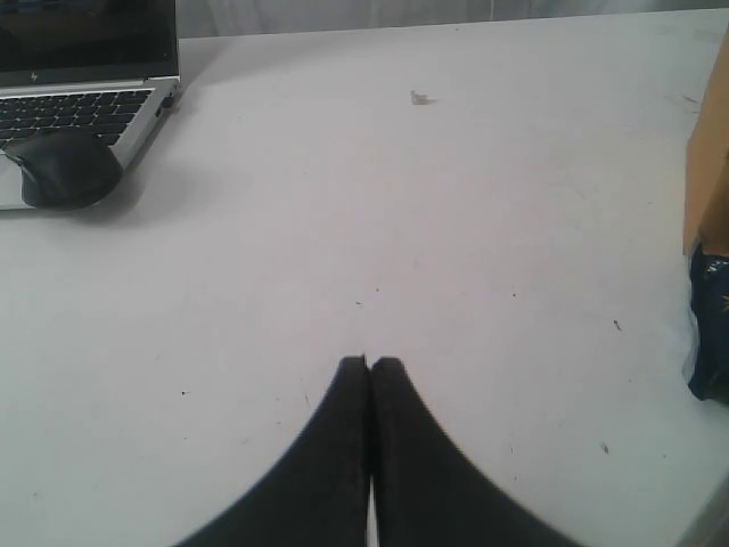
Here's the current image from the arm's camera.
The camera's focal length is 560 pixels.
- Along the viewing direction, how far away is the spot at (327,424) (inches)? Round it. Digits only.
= 3
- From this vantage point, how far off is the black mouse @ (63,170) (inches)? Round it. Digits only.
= 15
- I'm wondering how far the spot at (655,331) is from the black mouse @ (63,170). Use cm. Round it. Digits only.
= 37
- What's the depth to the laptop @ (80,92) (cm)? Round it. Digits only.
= 52
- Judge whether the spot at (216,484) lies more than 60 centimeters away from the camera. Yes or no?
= No.
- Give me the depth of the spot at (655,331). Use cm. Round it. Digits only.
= 29
